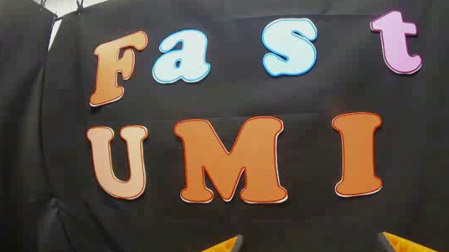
point (140, 207) depth value: 87.4 cm
line length point (164, 180) to point (411, 83): 91.0 cm
point (357, 198) distance from viewpoint: 72.0 cm
point (316, 175) camera depth: 75.7 cm
depth at point (334, 57): 79.0 cm
